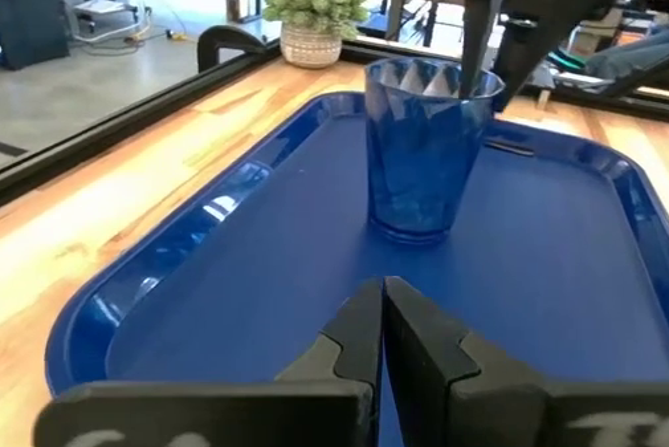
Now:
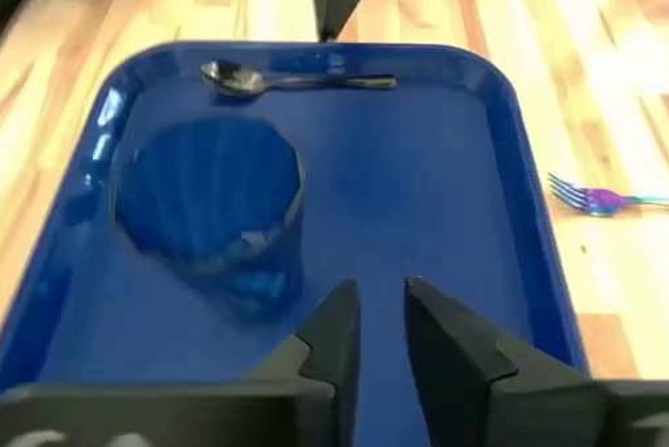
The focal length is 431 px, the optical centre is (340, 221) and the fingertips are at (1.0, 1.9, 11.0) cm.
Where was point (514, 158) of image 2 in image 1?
[648, 222]
